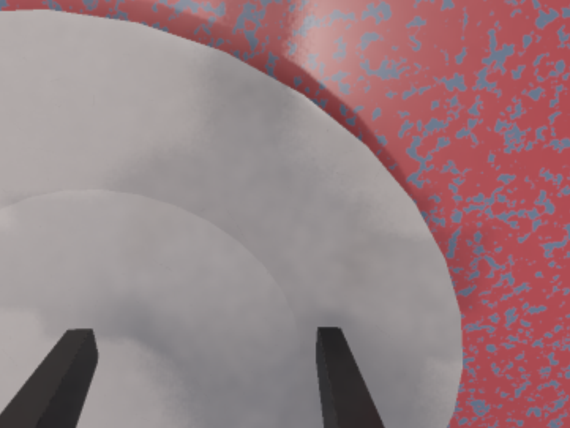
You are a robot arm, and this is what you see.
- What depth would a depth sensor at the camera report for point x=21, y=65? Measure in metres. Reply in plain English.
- It's about 0.080 m away.
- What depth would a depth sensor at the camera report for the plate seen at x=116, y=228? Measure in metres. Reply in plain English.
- It's about 0.105 m away.
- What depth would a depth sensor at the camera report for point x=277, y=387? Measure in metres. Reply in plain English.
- It's about 0.126 m away.
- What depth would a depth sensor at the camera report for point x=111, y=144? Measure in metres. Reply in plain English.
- It's about 0.090 m away.
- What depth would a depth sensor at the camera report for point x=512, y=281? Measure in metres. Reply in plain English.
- It's about 0.116 m away.
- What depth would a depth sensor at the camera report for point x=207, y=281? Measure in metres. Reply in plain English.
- It's about 0.111 m away.
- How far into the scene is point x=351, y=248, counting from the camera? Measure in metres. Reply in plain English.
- Somewhere near 0.097 m.
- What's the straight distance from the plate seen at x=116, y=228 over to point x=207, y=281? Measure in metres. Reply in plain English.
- Estimated: 0.024 m.
